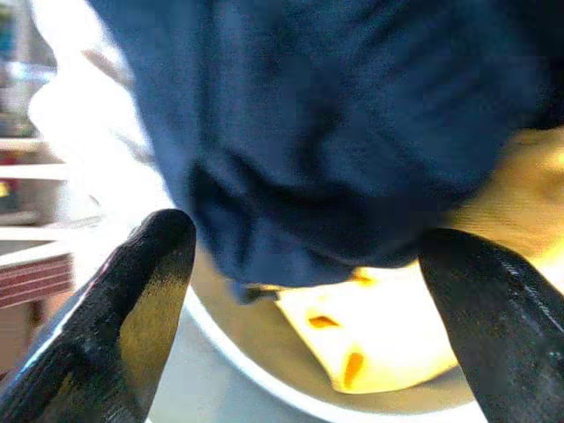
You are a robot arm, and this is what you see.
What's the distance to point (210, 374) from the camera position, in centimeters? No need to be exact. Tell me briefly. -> From the lens, point (210, 374) is about 31 centimeters away.
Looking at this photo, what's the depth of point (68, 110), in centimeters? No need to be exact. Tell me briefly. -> The distance between the lens and point (68, 110) is 21 centimeters.
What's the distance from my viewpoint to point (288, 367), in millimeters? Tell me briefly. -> The depth of point (288, 367) is 262 millimeters.
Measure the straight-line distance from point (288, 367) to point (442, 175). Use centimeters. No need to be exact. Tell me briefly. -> Taking depth into account, point (288, 367) and point (442, 175) are 22 centimeters apart.
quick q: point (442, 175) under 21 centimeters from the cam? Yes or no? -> yes
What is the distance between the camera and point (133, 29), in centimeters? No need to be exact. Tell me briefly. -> In this image, the depth of point (133, 29) is roughly 12 centimeters.
